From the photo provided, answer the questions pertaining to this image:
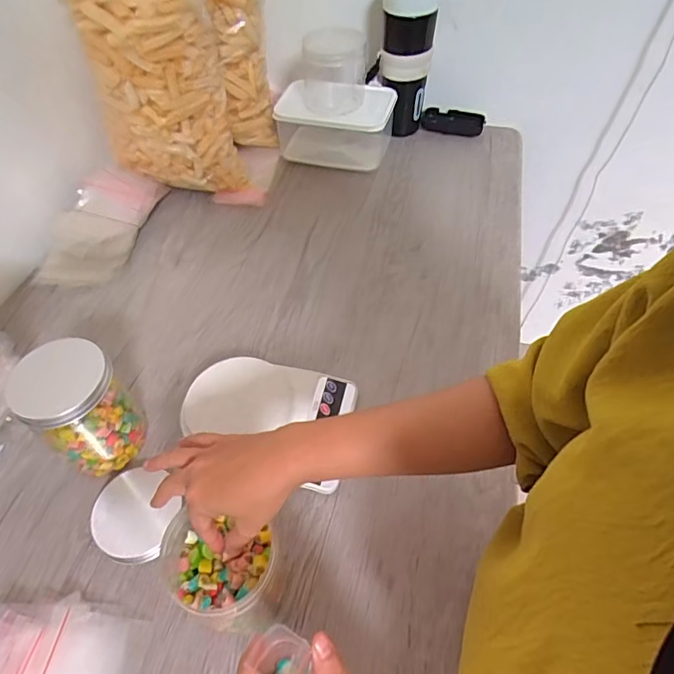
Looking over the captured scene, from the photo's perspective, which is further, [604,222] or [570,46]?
[604,222]

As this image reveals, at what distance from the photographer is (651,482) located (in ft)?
0.69

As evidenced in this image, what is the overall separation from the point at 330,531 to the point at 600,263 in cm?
101.0

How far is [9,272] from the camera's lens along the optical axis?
2.264 feet

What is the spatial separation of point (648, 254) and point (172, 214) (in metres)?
1.03

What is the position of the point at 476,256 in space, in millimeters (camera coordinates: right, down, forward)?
(198, -115, 707)

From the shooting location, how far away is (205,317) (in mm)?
650

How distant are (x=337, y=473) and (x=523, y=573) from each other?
0.13 metres

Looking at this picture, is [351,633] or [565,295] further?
[565,295]

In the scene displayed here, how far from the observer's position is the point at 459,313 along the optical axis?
2.135ft

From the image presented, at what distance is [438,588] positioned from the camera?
449 millimetres

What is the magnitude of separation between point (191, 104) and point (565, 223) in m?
0.82

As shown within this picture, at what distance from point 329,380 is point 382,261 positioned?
0.743ft

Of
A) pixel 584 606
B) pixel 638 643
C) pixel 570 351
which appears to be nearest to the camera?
pixel 638 643

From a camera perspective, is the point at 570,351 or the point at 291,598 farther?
the point at 291,598

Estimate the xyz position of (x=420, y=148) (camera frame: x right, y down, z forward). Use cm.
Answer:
(14.5, -33.0, 85.3)

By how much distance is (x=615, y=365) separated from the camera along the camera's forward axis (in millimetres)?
251

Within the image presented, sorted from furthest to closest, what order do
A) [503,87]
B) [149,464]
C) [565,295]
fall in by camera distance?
[565,295], [503,87], [149,464]

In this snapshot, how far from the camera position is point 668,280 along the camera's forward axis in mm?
244

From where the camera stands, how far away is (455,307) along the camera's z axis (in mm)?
656

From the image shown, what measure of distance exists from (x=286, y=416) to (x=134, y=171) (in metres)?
0.49

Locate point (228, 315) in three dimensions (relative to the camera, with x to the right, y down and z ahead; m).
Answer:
(-0.145, -0.029, 0.651)

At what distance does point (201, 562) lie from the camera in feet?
1.35
